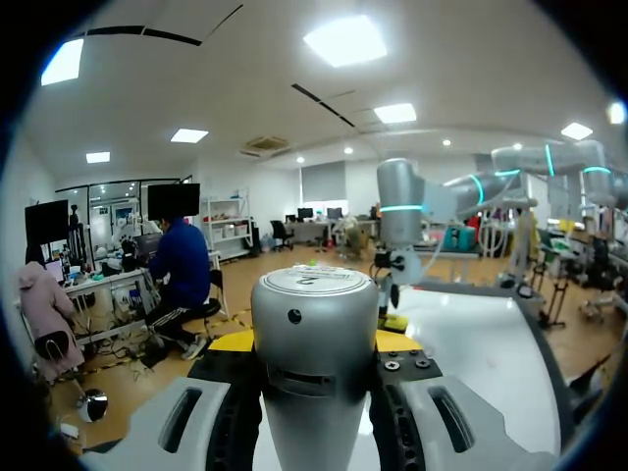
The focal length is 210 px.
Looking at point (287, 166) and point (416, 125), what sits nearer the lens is point (416, 125).
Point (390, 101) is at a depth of 2.36m.
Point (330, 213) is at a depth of 5.55m.
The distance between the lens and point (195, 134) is 2.82m.
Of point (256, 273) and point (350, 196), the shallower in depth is point (256, 273).
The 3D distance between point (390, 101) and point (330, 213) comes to 3.50m.
